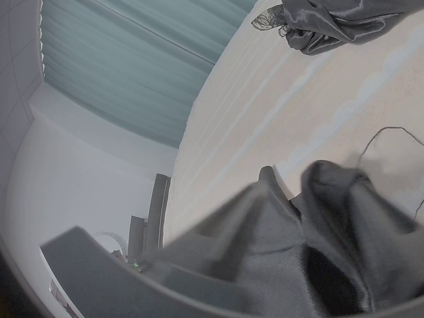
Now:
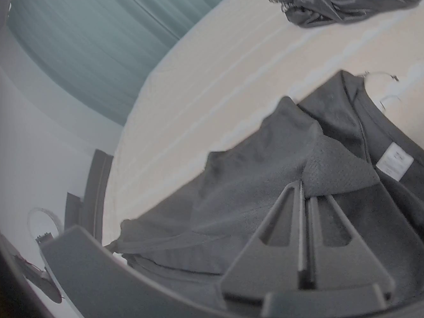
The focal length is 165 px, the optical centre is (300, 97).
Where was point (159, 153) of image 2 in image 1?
[197, 194]
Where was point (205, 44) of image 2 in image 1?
[230, 74]
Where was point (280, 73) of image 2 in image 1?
[283, 127]
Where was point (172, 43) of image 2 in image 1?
[211, 69]
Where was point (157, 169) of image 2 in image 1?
[196, 209]
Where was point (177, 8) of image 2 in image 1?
[207, 36]
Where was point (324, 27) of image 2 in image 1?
[332, 51]
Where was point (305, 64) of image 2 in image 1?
[308, 117]
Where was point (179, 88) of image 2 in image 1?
[211, 124]
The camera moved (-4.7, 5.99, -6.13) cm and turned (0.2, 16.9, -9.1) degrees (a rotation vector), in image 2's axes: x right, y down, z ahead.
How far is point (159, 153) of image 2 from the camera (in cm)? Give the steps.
In image 1: (197, 194)
Lens distortion: too large to triangulate
Depth ≈ 29.9 cm
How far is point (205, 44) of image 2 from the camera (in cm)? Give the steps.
In image 1: (230, 74)
Lens distortion: too large to triangulate
Depth ≈ 52.3 cm
